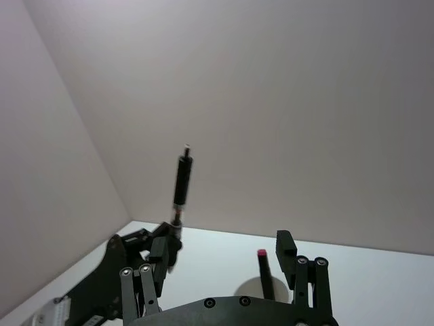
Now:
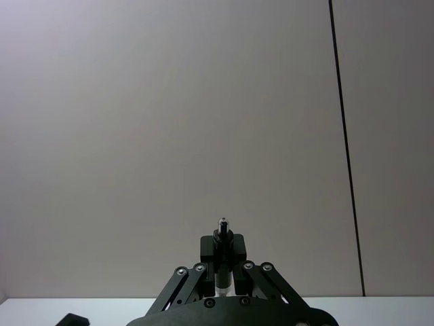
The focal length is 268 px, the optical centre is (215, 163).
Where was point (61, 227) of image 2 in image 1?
[147, 167]
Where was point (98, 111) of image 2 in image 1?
[172, 64]
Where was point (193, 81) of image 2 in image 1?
[252, 27]
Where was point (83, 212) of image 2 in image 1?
[163, 155]
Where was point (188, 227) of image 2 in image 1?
[249, 171]
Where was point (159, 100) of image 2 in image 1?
[222, 49]
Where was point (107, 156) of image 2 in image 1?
[180, 105]
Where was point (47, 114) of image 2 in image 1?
[134, 70]
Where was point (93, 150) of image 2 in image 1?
[169, 100]
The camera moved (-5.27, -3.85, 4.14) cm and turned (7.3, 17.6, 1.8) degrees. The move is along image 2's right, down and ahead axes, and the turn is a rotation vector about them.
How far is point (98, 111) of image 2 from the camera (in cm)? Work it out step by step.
Same point in image 1: (172, 64)
Lens distortion: small
Without the rotation = (172, 64) rotated by (-7.3, -17.6, -1.8) degrees = (81, 96)
Shift in x = 81 - 98 = -17 px
Pixels from centre = 81 - 215 = -134 px
Depth = (focal length * move right - pixels from centre * move ahead) / shift = (268 * (-5.27) - (-134) * 4.14) / (-17) = (-1412.36 - (-554.76)) / (-17) = -857.6 / (-17) = 50.4 cm
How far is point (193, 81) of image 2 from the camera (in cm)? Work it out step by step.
Same point in image 1: (252, 27)
Lens distortion: small
Without the rotation = (252, 27) rotated by (-7.3, -17.6, -1.8) degrees = (166, 67)
Shift in x = 166 - 193 = -27 px
Pixels from centre = 166 - 215 = -49 px
Depth = (focal length * move right - pixels from centre * move ahead) / shift = (268 * (-5.27) - (-49) * 4.14) / (-27) = (-1412.36 - (-202.86)) / (-27) = -1209.5 / (-27) = 44.8 cm
